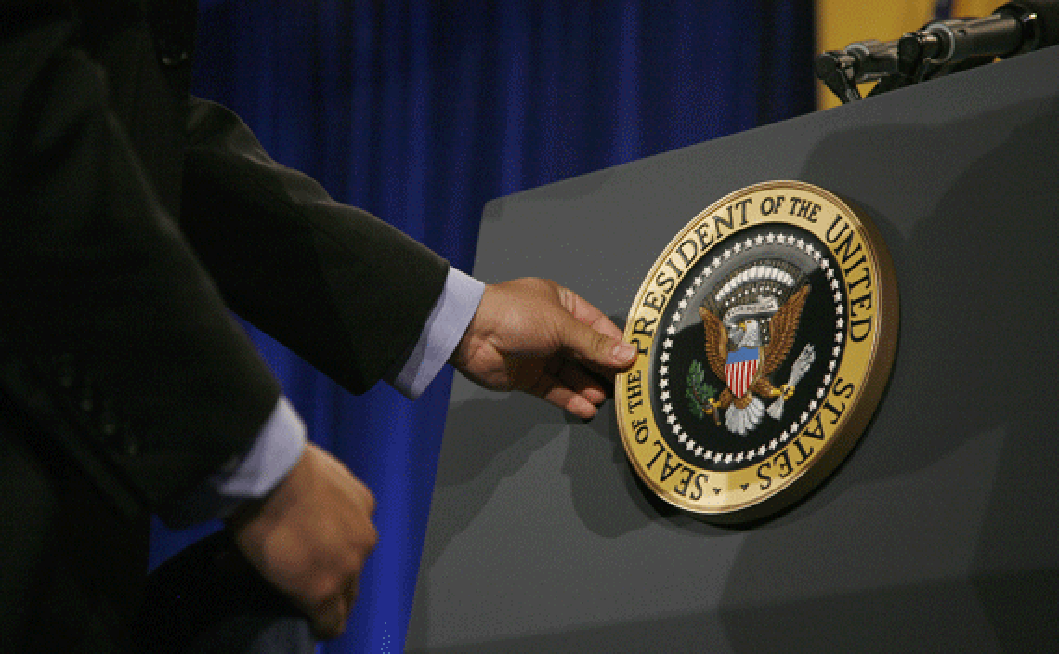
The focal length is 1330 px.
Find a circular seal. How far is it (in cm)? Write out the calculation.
Position in the image: (757, 350)
Endpoints: (686, 510), (827, 194)
Span in pixels = sqrt((827 - 686)^2 + (510 - 194)^2) = 346 px
Actual span ≈ 26.2 cm
Depth = focal length * actual span / span in pixels = 1330 * 26.2 / 346 = 100.7 cm
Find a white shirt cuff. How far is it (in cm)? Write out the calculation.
Position in the image: (439, 333)
Endpoints: (404, 394), (472, 277)
Span in pixels = sqrt((472 - 404)^2 + (394 - 277)^2) = 135 px
Actual span ≈ 11.8 cm
Depth = focal length * actual span / span in pixels = 1330 * 11.8 / 135 = 116.3 cm
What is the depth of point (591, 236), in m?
1.22
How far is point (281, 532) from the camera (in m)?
0.79
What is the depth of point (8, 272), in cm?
72.6
